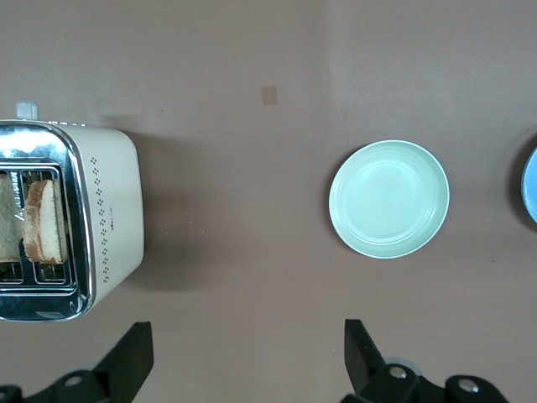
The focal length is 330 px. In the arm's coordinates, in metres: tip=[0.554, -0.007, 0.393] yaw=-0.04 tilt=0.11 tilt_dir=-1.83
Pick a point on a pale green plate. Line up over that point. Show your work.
Pale green plate: at (388, 201)
Going straight down, the gripper lands at: (270, 195)
Gap right in the picture ≈ 0.201 m
Gap up in the picture ≈ -0.014 m
Picture right, in the arm's axes = (cos(yaw), sin(yaw)) = (cos(-0.04), sin(-0.04)) = (0.999, -0.040)
Picture up, in the arm's axes = (-sin(yaw), cos(yaw)) = (0.040, 0.999)
Move = gap right · picture right + gap up · picture up = 0.201 · (0.999, -0.040) + (-0.014) · (0.040, 0.999) = (0.200, -0.022) m
New position = tip + move = (0.554, -0.007) + (0.200, -0.022) = (0.754, -0.029) m
Length of the move = √(0.200² + (-0.022)²) = 0.201 m
Lined up already (within 0.02 m)? 0.201 ≥ 0.02, so no
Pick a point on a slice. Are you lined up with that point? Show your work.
Slice: at (44, 230)
Going straight down, the gripper lands at: (270, 195)
Gap right in the picture ≈ -0.243 m
Gap up in the picture ≈ 0.002 m
Picture right, in the arm's axes = (cos(yaw), sin(yaw)) = (cos(-0.04), sin(-0.04)) = (0.999, -0.040)
Picture up, in the arm's axes = (-sin(yaw), cos(yaw)) = (0.040, 0.999)
Move = gap right · picture right + gap up · picture up = -0.243 · (0.999, -0.040) + 0.002 · (0.040, 0.999) = (-0.243, 0.012) m
New position = tip + move = (0.554, -0.007) + (-0.243, 0.012) = (0.311, 0.005) m
Length of the move = √((-0.243)² + 0.012²) = 0.243 m
Lined up (within 0.02 m)? 0.243 ≥ 0.02, so no
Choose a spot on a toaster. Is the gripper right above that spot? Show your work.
Toaster: at (92, 161)
Going straight down, the gripper lands at: (270, 195)
Gap right in the picture ≈ -0.214 m
Gap up in the picture ≈ 0.072 m
Picture right, in the arm's axes = (cos(yaw), sin(yaw)) = (cos(-0.04), sin(-0.04)) = (0.999, -0.040)
Picture up, in the arm's axes = (-sin(yaw), cos(yaw)) = (0.040, 0.999)
Move = gap right · picture right + gap up · picture up = -0.214 · (0.999, -0.040) + 0.072 · (0.040, 0.999) = (-0.211, 0.080) m
New position = tip + move = (0.554, -0.007) + (-0.211, 0.080) = (0.343, 0.073) m
Length of the move = √((-0.211)² + 0.080²) = 0.226 m
Lined up (within 0.02 m)? 0.226 ≥ 0.02, so no
